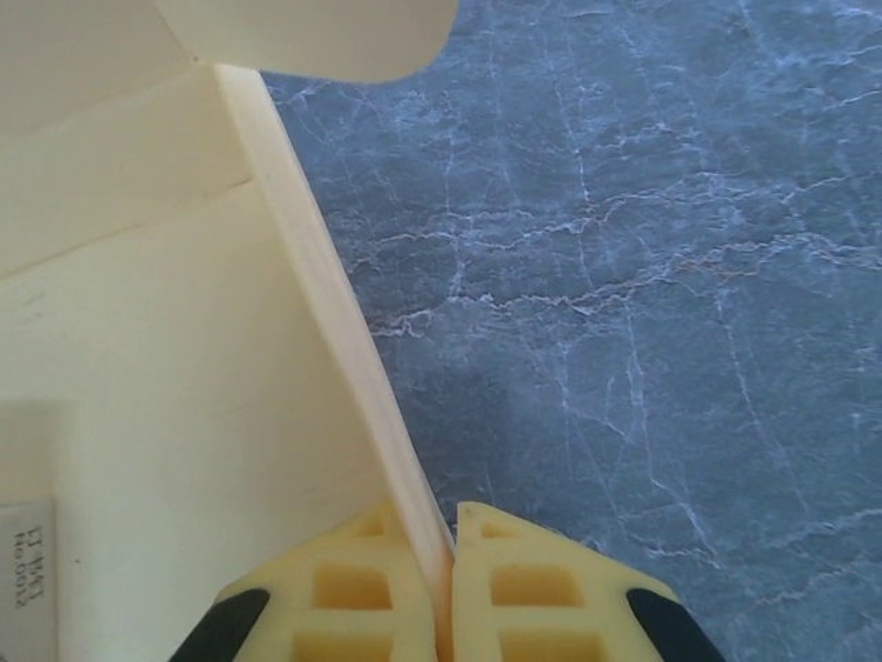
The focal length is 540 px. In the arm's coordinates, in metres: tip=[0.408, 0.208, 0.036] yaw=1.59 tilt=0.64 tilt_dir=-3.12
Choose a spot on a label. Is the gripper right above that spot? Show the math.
Label: at (28, 557)
Going straight down, the gripper lands at: (449, 512)
Gap right in the image ≈ -0.081 m
Gap up in the image ≈ -0.007 m
Image right, in the arm's axes = (cos(yaw), sin(yaw)) = (cos(1.59), sin(1.59)) = (-0.019, 1.000)
Image up, in the arm's axes = (-sin(yaw), cos(yaw)) = (-1.000, -0.019)
Move = gap right * image right + gap up * image up = -0.081 * (-0.019, 1.000) + (-0.007) * (-1.000, -0.019) = (0.009, -0.081) m
New position = tip + move = (0.408, 0.208) + (0.009, -0.081) = (0.417, 0.127) m
Distance to move = sqrt(0.009^2 + (-0.081)^2) = 0.081 m
Lined up (within 0.02 m)? 0.081 >= 0.02, so no
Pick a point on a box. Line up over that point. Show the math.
Box: at (181, 359)
Going straight down, the gripper lands at: (449, 512)
Gap right in the image ≈ -0.057 m
Gap up in the image ≈ 0.032 m
Image right, in the arm's axes = (cos(yaw), sin(yaw)) = (cos(1.59), sin(1.59)) = (-0.019, 1.000)
Image up, in the arm's axes = (-sin(yaw), cos(yaw)) = (-1.000, -0.019)
Move = gap right * image right + gap up * image up = -0.057 * (-0.019, 1.000) + 0.032 * (-1.000, -0.019) = (-0.031, -0.058) m
New position = tip + move = (0.408, 0.208) + (-0.031, -0.058) = (0.377, 0.150) m
Distance to move = sqrt((-0.031)^2 + (-0.058)^2) = 0.066 m
Already lined up (within 0.02 m)? 0.066 >= 0.02, so no
